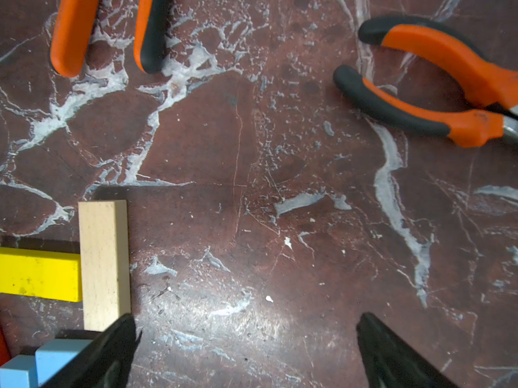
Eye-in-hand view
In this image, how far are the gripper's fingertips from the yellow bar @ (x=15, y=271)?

Around 197 millimetres to the yellow bar @ (x=15, y=271).

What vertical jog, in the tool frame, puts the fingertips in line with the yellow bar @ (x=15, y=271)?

Shift 40 millimetres down.

